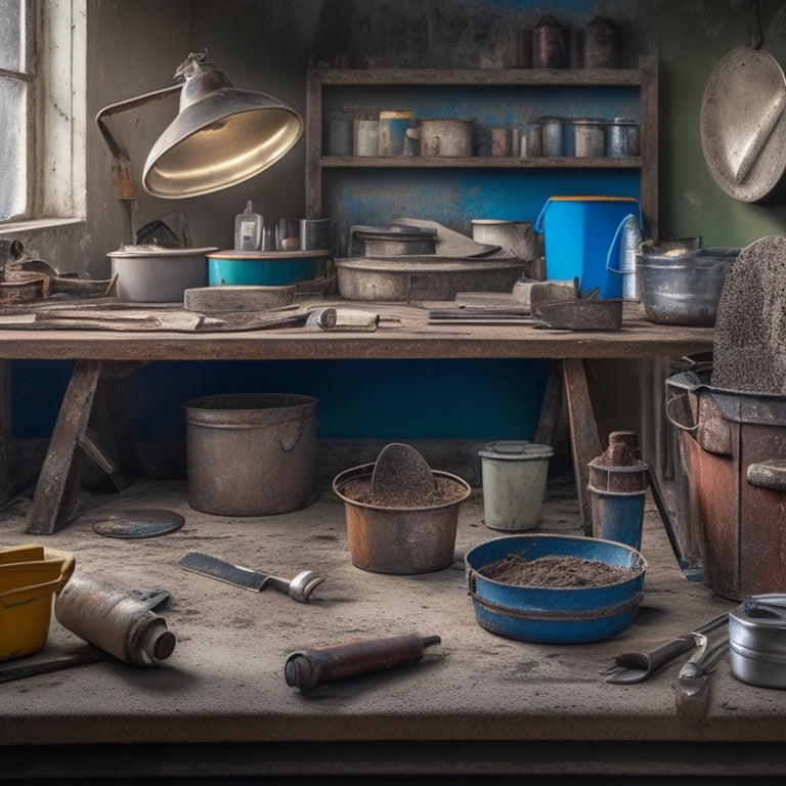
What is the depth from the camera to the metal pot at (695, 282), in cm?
377.0
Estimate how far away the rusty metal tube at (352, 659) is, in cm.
256.2
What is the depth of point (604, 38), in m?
5.74
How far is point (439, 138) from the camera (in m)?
5.65
